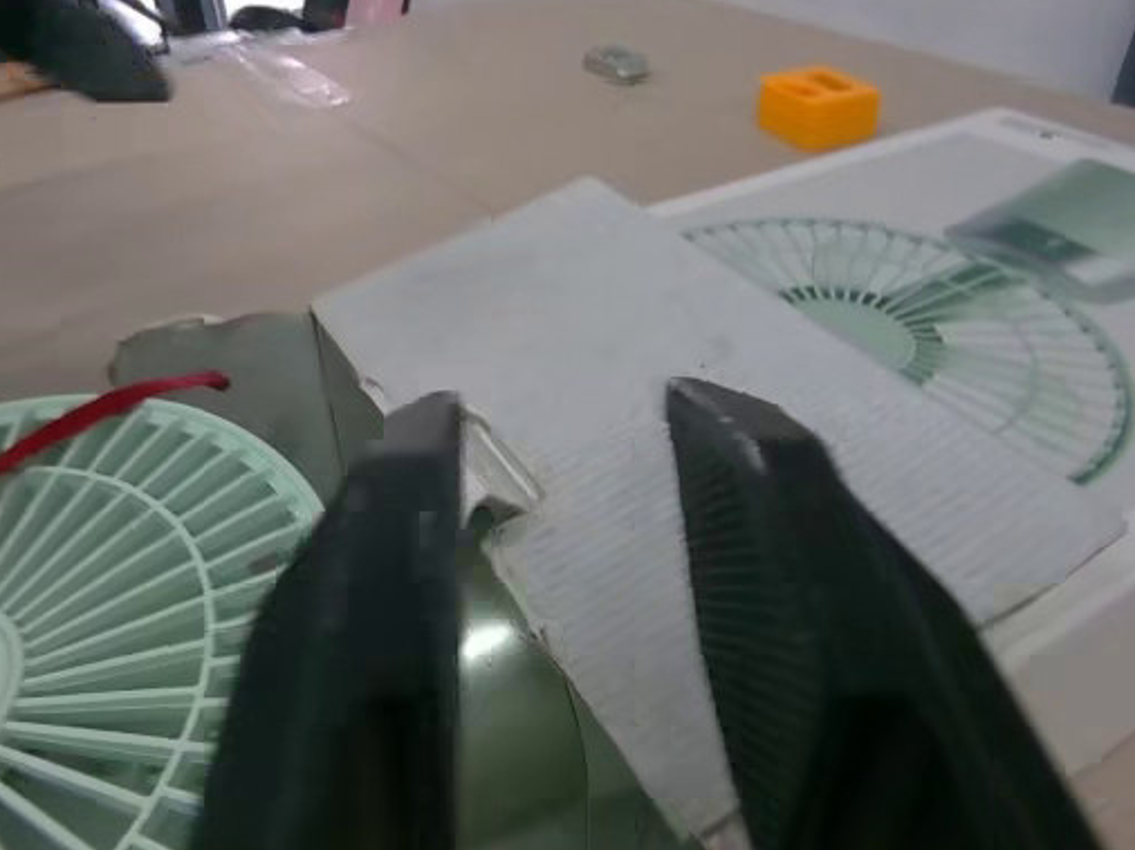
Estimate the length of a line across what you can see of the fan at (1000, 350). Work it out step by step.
True size ≈ 9.3 cm
Opposite edges: (798, 220), (1130, 434)
Size in pixels = √((1130 - 798)² + (434 - 220)²) = 395 px
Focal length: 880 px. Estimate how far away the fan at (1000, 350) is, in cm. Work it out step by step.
Distance = focal length · true size / size in pixels = 880 · 9.3 / 395 = 20.7 cm
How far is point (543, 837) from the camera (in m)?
0.116
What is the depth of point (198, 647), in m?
0.135
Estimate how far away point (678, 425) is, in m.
0.104
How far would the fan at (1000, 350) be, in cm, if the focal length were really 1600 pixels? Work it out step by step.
Distance = focal length · true size / size in pixels = 1600 · 9.3 / 395 = 37.7 cm
